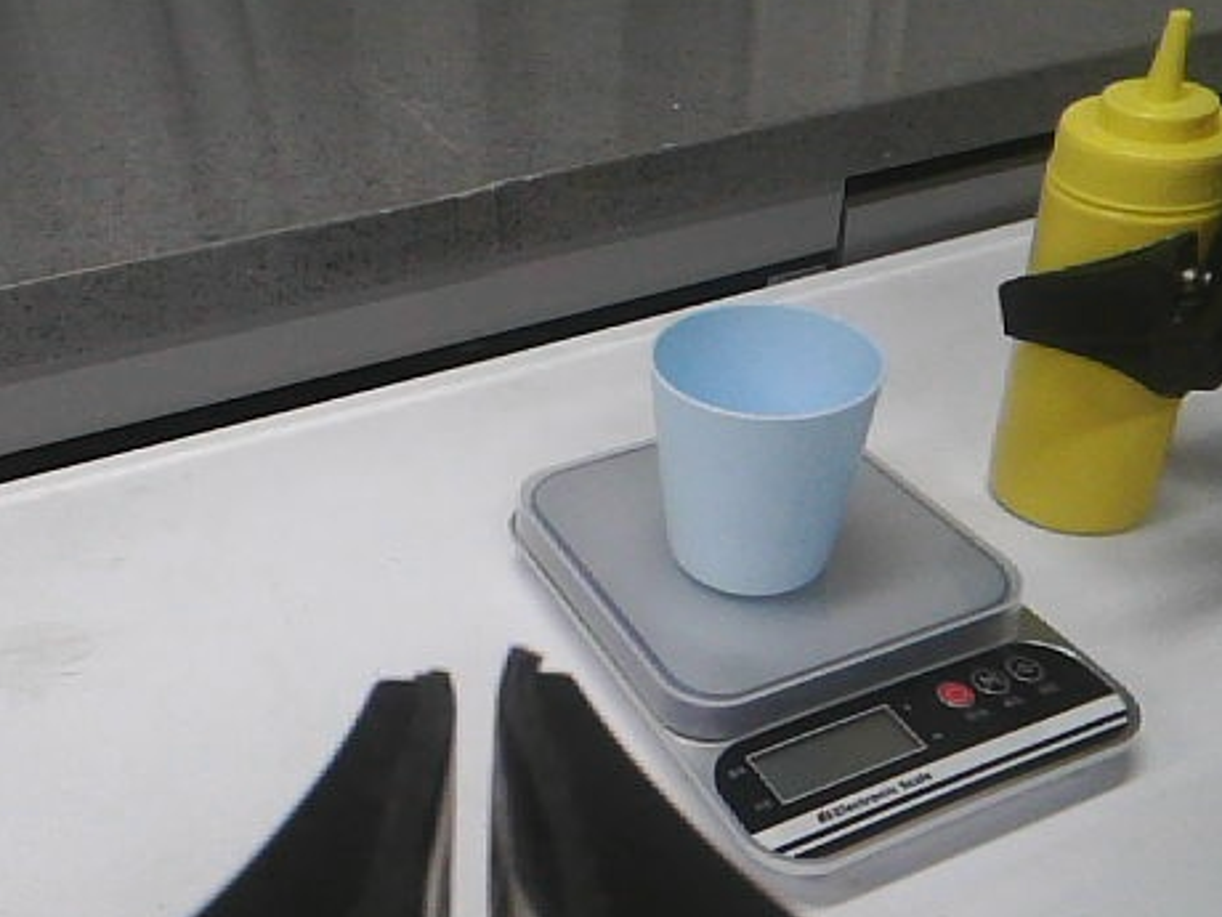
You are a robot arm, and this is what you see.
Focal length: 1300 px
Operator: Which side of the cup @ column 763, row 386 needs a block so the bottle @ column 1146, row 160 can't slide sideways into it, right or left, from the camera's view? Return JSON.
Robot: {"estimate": "right"}
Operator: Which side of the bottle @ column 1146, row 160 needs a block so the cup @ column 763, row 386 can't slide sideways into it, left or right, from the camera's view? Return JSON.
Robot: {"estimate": "left"}
